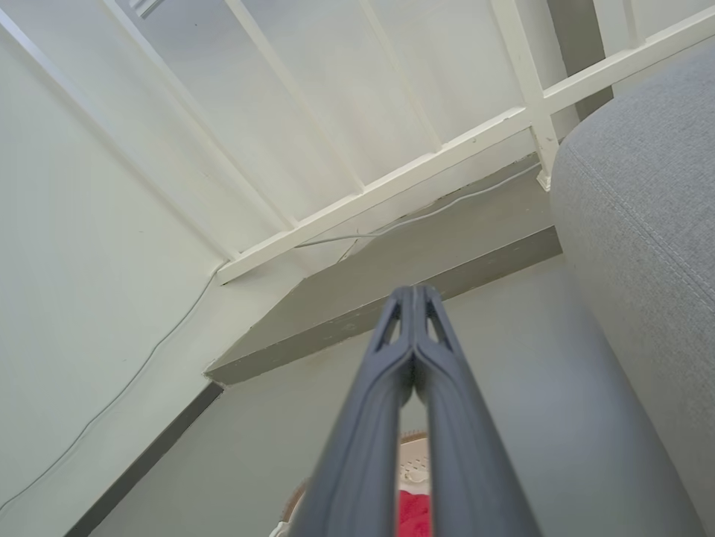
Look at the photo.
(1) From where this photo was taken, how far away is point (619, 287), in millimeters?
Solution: 268 millimetres.
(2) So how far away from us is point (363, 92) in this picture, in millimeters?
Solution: 859 millimetres.
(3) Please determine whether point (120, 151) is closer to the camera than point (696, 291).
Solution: Nope.
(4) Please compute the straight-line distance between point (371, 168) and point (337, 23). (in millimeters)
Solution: 324 millimetres.
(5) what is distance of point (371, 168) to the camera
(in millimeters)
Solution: 942 millimetres.
